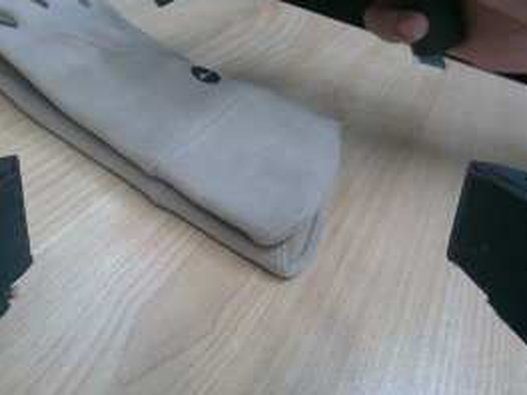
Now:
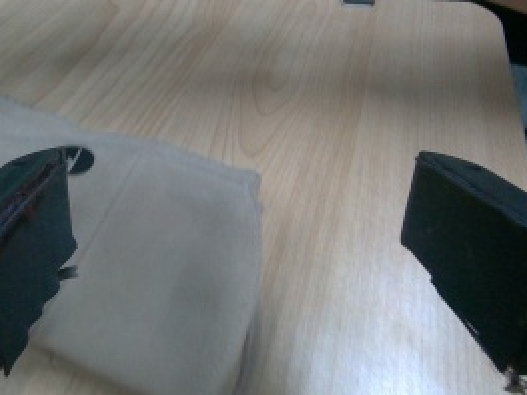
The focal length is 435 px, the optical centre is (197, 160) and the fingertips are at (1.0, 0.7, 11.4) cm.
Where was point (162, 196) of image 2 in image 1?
[267, 115]
